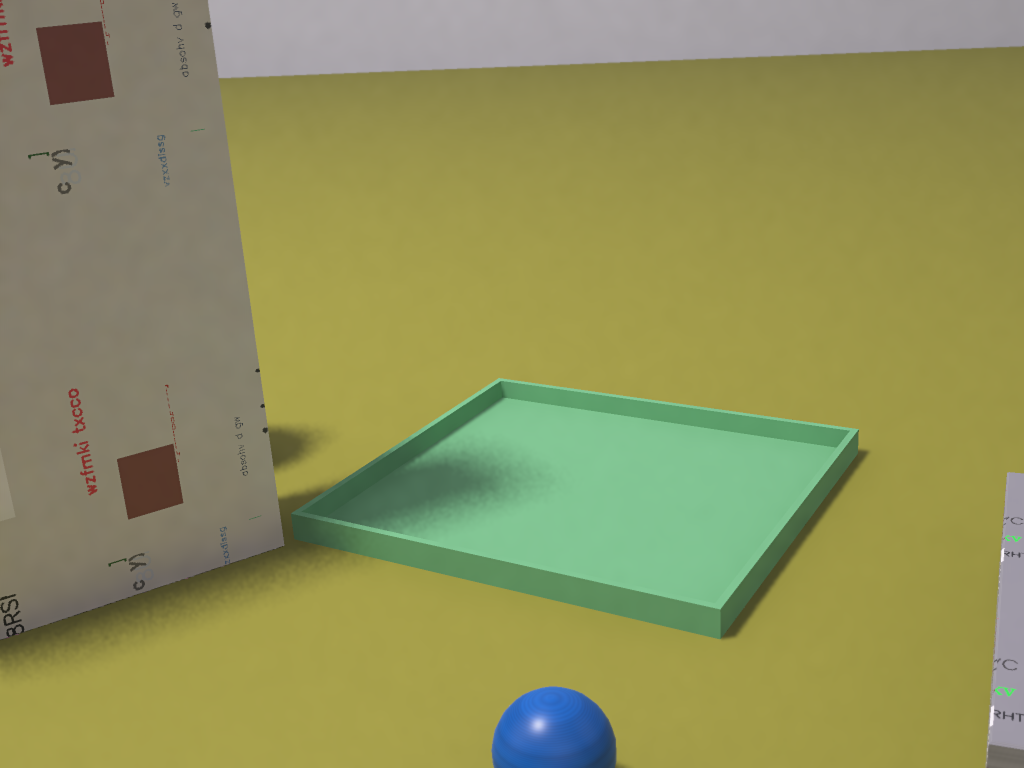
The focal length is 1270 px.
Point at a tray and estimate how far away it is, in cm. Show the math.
Pixel: (591, 500)
Opposite edges: (354, 472), (796, 535)
Size in the image = sqrt((796 - 354)**2 + (535 - 472)**2) = 446 px
Actual size ~ 21.8 cm
Distance = focal length * actual size / size in the image = 1270 * 21.8 / 446 = 62.1 cm
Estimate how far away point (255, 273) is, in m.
1.060
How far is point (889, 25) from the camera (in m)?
2.186
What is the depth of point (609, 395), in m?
0.709
